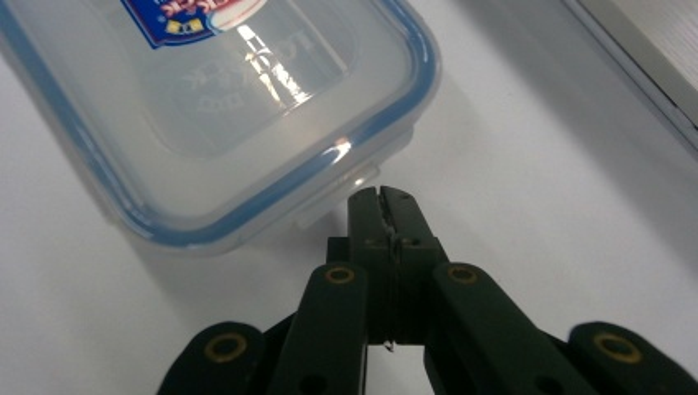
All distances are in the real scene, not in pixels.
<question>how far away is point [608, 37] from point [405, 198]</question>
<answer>5.6 inches.</answer>
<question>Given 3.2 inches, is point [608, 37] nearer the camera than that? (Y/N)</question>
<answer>N.</answer>
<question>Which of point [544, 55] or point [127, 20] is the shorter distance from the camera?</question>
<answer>Point [127, 20].</answer>
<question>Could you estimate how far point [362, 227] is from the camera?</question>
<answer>3.5 inches.</answer>
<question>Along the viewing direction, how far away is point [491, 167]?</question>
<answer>5.7 inches.</answer>
